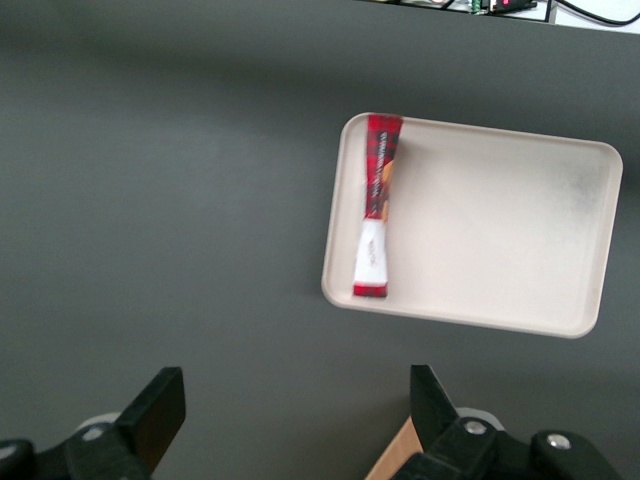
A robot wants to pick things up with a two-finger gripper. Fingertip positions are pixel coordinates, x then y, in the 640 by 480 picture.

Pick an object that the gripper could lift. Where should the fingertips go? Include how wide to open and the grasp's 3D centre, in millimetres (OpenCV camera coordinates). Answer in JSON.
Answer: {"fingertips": [[354, 206], [395, 209]], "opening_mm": 49, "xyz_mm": [62, -44, 466]}

